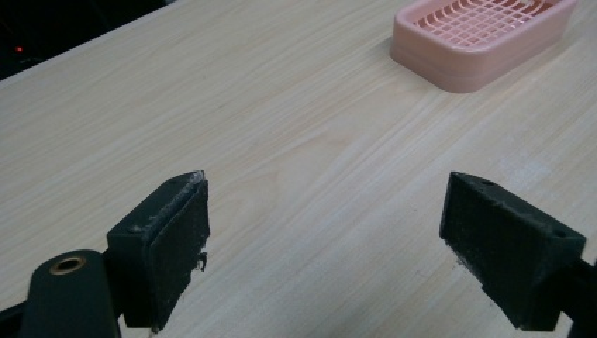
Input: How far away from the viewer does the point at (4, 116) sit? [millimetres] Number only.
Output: 309
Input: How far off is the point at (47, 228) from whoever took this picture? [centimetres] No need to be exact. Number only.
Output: 21
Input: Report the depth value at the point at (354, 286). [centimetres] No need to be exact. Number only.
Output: 16
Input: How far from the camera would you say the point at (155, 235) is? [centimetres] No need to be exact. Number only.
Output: 7
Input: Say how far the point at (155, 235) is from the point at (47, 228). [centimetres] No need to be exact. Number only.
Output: 21
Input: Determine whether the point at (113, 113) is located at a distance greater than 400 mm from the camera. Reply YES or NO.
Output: NO.
